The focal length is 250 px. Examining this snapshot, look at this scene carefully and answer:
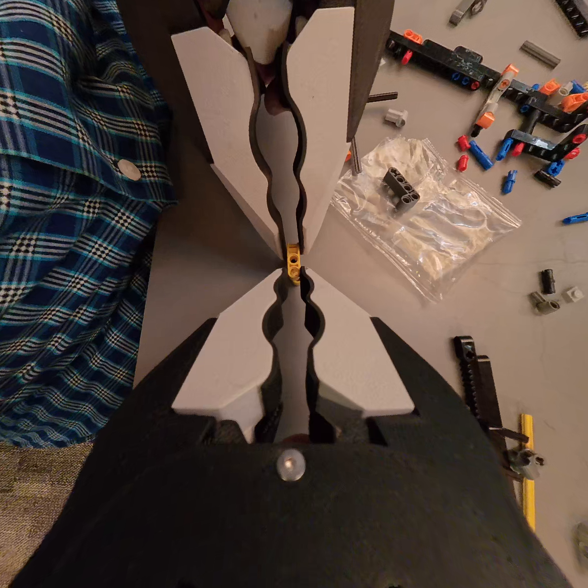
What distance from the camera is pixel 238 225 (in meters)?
0.178

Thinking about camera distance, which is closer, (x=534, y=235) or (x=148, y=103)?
(x=148, y=103)

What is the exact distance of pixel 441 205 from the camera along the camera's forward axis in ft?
0.578

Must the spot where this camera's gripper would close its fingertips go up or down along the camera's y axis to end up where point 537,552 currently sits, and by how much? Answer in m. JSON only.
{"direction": "down", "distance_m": 0.059}

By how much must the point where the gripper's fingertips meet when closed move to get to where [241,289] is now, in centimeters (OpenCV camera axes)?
(-3.7, 1.2, 1.7)

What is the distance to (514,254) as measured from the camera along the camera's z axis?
170 millimetres

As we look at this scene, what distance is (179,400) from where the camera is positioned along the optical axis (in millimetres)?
65

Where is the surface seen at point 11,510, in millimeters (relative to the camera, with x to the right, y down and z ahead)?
(-888, 682, 776)

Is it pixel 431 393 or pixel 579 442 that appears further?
pixel 579 442

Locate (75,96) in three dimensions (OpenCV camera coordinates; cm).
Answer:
(-9.1, -8.3, 10.3)

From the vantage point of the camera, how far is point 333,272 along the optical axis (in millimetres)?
171

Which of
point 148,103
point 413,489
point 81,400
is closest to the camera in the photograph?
point 413,489

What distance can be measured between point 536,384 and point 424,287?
90 millimetres

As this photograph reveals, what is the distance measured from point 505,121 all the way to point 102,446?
0.969ft

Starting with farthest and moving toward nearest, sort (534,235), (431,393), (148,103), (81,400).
1. (81,400)
2. (534,235)
3. (148,103)
4. (431,393)

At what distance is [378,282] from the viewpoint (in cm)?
16.9

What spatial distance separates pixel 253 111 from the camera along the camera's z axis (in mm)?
100

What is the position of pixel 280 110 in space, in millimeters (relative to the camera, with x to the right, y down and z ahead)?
(-8, -103, 139)

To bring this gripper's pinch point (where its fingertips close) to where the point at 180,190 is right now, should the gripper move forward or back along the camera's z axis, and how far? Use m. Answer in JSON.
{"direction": "forward", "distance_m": 0.031}

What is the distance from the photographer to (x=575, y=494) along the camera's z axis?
0.144 metres

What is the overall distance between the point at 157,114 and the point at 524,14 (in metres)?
0.311

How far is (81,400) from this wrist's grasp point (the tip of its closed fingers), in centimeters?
19.7

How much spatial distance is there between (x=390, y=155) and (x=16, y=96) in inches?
7.71

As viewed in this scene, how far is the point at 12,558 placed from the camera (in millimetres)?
752

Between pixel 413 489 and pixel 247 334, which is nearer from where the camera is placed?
pixel 413 489

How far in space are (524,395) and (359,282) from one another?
4.85 inches

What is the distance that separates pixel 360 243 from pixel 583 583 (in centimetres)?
23.0
